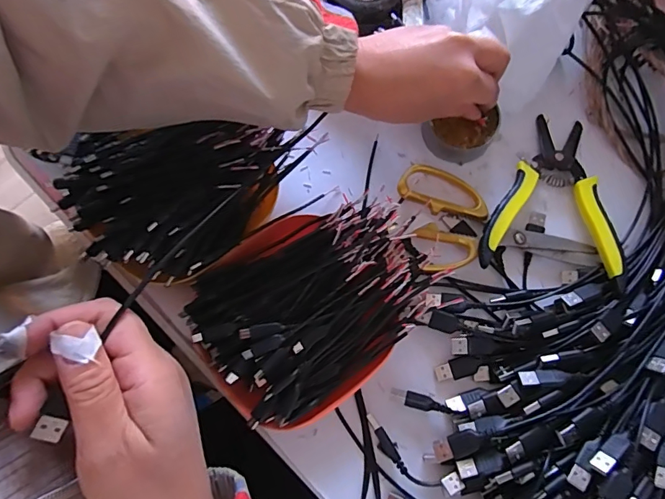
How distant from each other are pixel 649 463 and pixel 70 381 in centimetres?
34.3

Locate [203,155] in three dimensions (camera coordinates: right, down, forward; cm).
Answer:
(-9.6, -7.0, 35.3)

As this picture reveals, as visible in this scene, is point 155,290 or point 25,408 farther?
point 155,290

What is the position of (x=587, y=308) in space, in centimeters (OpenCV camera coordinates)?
(19.7, 4.6, 33.9)

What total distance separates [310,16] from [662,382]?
0.34 meters

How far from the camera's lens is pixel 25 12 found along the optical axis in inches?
9.03

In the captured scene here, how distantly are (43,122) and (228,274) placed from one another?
0.475ft

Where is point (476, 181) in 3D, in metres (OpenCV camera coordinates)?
(0.128, -0.060, 0.395)

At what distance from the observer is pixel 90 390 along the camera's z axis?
8.64 inches

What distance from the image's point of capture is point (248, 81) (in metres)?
0.26

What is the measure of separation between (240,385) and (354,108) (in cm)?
21.4

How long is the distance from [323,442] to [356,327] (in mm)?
100

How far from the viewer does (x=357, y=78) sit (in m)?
0.31

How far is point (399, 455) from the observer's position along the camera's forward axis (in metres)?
0.34

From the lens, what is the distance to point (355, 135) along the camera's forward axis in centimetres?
40.4

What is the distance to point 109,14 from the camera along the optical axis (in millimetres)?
237

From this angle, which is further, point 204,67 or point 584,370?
point 584,370

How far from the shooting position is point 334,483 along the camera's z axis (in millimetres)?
343

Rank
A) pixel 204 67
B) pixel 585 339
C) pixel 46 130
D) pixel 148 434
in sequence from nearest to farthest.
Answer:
pixel 148 434 < pixel 204 67 < pixel 46 130 < pixel 585 339

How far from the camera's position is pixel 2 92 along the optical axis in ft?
0.79

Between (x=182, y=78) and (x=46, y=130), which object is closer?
(x=182, y=78)

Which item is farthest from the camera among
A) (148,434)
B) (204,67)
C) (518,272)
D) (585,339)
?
(518,272)

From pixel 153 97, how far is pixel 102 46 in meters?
0.05
